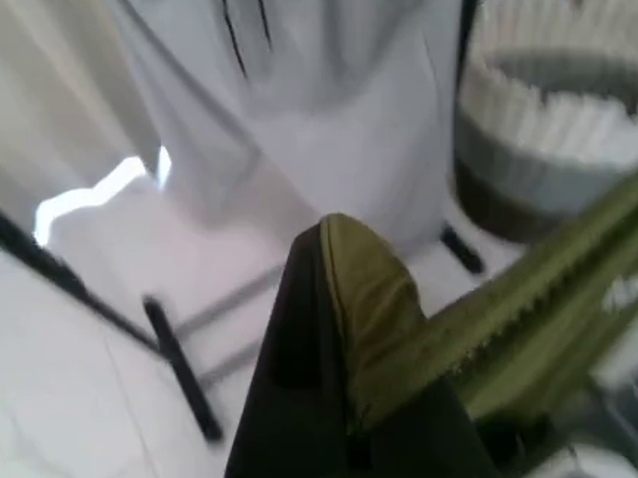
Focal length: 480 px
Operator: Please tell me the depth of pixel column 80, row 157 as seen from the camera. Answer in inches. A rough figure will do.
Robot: 51 in
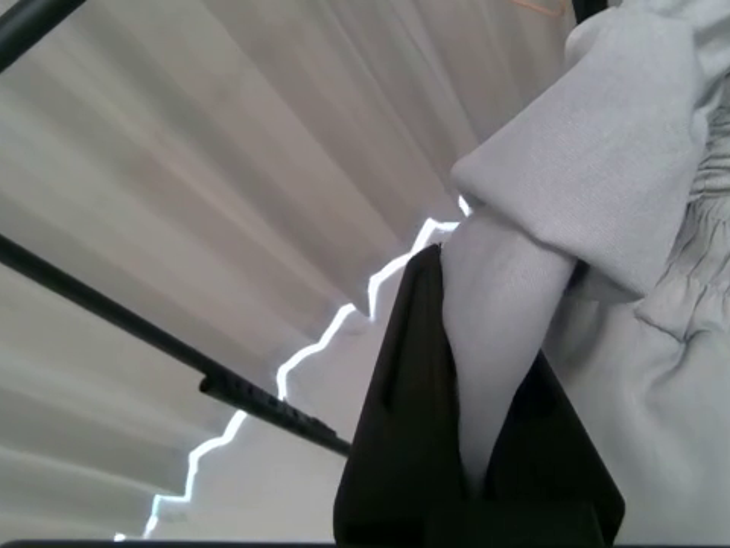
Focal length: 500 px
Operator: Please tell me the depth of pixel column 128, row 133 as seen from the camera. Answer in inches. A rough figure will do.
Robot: 42 in
